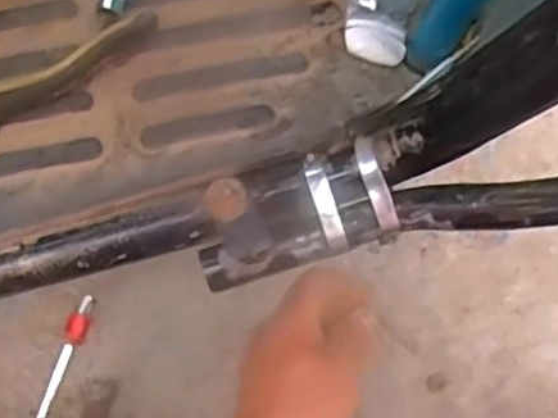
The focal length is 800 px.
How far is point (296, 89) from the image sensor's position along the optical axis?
536mm

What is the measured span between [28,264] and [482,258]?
1.604 feet

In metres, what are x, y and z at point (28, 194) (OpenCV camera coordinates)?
(-0.156, -0.010, 0.489)

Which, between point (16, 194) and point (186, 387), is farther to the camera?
point (186, 387)

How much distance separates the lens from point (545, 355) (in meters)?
0.81

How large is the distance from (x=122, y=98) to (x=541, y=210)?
265 millimetres

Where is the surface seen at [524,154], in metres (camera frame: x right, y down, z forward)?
(0.241, -0.052, 0.859)

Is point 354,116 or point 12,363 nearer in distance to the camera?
point 354,116

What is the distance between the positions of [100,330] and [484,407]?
1.216ft

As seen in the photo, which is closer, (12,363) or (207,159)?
(207,159)

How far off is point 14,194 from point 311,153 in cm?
18.8

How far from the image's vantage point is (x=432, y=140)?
1.527ft

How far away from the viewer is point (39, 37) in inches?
20.66

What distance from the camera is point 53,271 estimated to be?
1.607 feet

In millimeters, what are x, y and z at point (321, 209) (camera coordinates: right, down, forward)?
(25, 1, 511)

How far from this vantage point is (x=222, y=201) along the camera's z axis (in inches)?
19.54

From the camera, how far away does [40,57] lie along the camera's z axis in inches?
20.53

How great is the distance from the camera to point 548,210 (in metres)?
0.50

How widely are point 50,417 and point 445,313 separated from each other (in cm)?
39.6

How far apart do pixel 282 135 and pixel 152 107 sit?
0.280 feet

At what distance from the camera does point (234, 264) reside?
1.688ft
